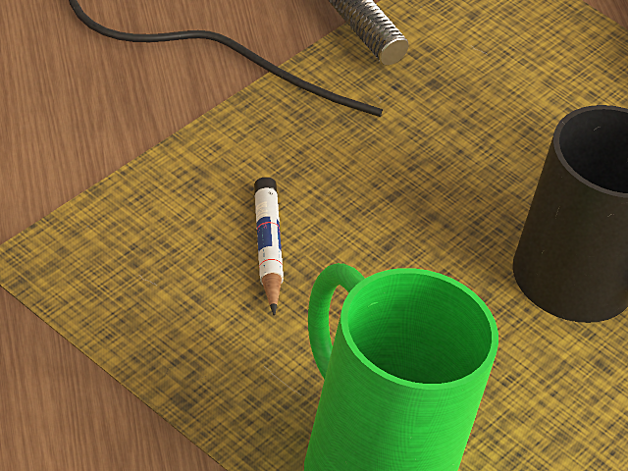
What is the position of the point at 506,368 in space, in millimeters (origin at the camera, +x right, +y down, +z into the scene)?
(96, 66, 1071)

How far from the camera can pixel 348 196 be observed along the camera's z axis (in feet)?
3.732

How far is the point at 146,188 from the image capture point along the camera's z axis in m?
1.118

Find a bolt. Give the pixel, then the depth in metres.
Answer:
[373, 28], 1.202 metres

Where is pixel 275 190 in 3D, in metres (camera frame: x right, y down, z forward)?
(-0.020, -0.023, 1.119)

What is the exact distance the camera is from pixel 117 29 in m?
1.202

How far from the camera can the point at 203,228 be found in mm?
1105

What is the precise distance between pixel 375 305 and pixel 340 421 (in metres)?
0.056

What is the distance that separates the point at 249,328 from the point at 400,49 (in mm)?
218

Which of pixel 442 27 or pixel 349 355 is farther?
pixel 442 27

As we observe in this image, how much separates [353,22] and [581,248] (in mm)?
221

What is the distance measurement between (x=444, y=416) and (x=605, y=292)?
0.616ft

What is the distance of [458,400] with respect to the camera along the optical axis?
3.035 feet

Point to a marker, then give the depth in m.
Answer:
(269, 238), 1.091 m

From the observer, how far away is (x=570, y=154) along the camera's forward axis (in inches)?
43.14

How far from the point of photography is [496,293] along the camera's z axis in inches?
43.51

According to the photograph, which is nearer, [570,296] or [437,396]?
[437,396]

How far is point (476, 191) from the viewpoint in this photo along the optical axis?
3.790 feet

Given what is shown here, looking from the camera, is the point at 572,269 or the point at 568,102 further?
the point at 568,102
